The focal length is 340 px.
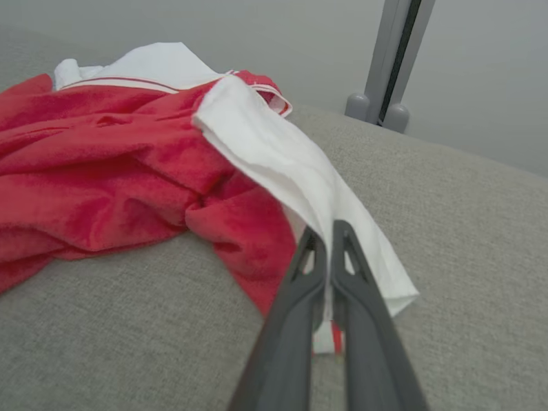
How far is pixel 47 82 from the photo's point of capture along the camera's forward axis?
0.837ft

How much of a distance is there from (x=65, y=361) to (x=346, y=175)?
0.181 m

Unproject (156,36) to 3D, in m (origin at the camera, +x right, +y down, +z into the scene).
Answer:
(-0.211, -0.308, 0.658)

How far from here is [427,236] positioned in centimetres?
19.7

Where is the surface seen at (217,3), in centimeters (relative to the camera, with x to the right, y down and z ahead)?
(-8.9, -32.5, 56.4)

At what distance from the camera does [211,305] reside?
165 millimetres

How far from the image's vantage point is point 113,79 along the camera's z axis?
26.6 centimetres

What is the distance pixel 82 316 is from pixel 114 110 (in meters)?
0.130

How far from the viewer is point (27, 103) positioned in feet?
0.714

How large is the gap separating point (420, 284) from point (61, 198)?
0.179 m

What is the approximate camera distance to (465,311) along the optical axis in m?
0.161

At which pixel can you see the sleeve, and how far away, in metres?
(286, 160), 0.127 metres

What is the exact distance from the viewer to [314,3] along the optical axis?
494 millimetres

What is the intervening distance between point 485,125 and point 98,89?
513 millimetres

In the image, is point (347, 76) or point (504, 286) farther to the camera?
point (347, 76)

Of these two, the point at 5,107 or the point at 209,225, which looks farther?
the point at 5,107

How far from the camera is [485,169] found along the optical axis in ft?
0.848

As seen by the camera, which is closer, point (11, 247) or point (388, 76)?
point (11, 247)
